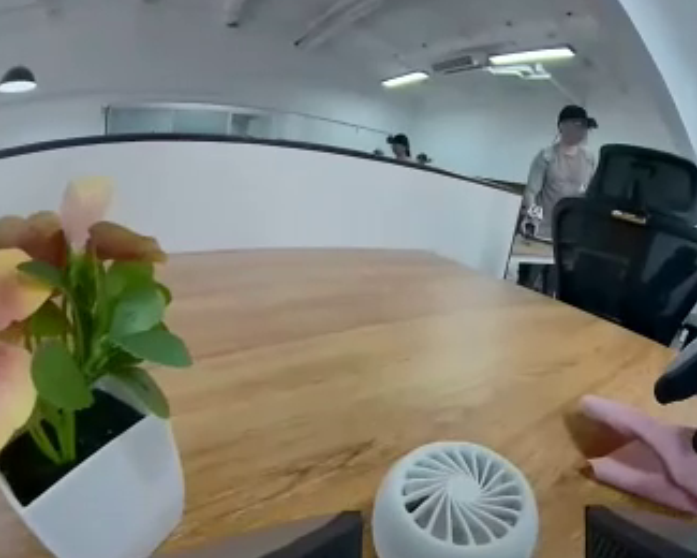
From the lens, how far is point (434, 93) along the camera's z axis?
18.264 ft

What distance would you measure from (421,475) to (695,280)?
36.35 inches

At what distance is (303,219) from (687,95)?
3.329 m

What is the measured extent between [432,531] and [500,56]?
477.0 centimetres

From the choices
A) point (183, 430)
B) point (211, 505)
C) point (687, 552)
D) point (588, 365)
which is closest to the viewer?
point (687, 552)

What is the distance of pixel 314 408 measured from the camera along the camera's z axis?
0.232 metres

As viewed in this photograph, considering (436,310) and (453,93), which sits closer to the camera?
(436,310)

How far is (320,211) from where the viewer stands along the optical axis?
0.830m

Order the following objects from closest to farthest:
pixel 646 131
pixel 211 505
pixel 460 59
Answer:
1. pixel 211 505
2. pixel 646 131
3. pixel 460 59

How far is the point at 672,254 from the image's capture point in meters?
0.558

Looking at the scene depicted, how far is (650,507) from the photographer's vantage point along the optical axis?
107 mm

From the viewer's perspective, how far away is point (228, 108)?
17.882 feet

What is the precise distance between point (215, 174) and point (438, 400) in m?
0.657

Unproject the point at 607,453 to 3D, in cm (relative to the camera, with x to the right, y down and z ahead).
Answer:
(18.5, 12.7, 16.2)

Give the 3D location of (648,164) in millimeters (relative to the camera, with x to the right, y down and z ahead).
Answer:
(695, -339, 578)

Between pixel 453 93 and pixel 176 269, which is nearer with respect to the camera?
pixel 176 269

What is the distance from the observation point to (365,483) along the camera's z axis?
161mm

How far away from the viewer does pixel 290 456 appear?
18.5cm

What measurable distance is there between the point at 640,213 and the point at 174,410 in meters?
0.974

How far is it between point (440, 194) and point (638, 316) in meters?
0.709

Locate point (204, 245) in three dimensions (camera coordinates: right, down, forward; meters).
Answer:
(-0.306, -0.076, 0.734)

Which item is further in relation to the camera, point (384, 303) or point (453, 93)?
point (453, 93)

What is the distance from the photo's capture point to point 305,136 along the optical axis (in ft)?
20.103
